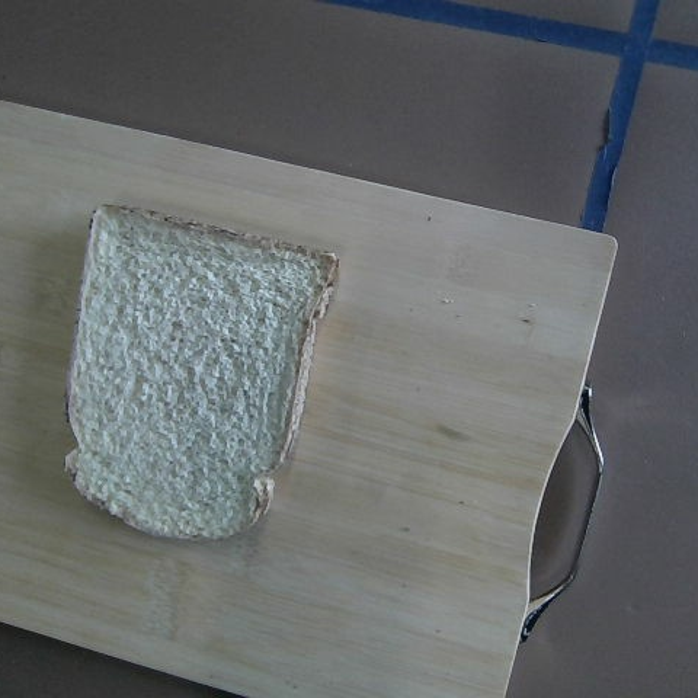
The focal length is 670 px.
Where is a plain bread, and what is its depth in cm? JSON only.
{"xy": [192, 370], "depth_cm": 30.0}
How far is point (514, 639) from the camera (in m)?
0.30
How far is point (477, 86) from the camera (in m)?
0.31
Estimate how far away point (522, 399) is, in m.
0.30
